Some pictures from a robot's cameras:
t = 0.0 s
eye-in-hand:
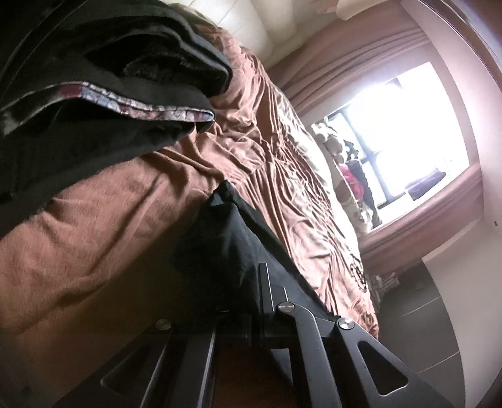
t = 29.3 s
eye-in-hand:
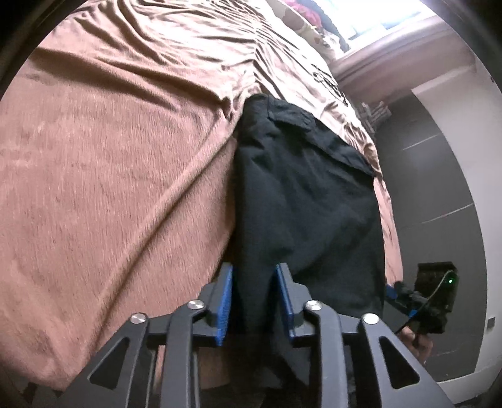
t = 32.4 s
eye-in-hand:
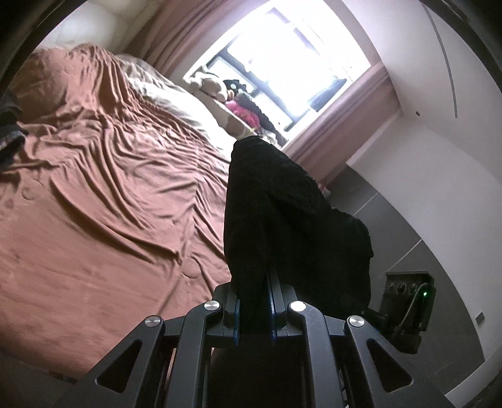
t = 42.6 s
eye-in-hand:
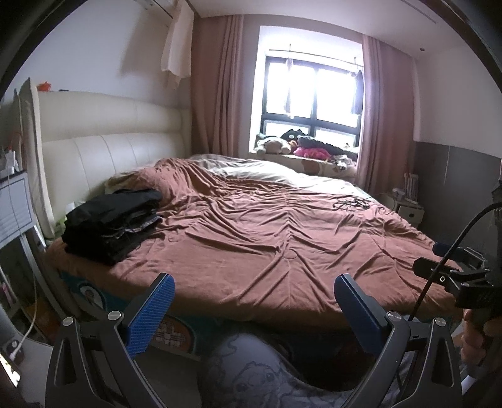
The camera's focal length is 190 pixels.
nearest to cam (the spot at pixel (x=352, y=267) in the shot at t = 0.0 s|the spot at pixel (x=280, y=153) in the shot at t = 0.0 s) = spot at pixel (x=280, y=153) in the shot at t = 0.0 s
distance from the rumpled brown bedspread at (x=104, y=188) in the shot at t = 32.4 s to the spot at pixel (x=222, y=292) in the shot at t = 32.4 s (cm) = 40
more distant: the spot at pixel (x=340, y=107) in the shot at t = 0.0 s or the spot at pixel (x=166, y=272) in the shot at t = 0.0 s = spot at pixel (x=340, y=107) in the shot at t = 0.0 s
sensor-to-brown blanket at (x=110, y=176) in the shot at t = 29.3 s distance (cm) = 9
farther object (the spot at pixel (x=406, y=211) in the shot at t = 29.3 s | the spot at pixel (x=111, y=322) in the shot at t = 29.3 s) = spot at pixel (x=406, y=211) in the shot at t = 29.3 s
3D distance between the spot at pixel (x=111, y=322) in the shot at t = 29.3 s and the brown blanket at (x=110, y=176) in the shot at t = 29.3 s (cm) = 8
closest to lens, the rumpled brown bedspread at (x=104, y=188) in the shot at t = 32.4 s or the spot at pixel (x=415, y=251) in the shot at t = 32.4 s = rumpled brown bedspread at (x=104, y=188) in the shot at t = 32.4 s
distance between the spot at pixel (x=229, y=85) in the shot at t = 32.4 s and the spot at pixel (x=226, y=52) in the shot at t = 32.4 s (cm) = 50
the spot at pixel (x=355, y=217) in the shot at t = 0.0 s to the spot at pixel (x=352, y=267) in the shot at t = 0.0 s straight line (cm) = 99
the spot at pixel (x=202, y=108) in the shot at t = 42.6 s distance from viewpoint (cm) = 166
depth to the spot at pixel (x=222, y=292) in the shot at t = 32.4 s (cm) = 9
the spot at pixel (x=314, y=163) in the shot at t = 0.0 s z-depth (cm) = 99
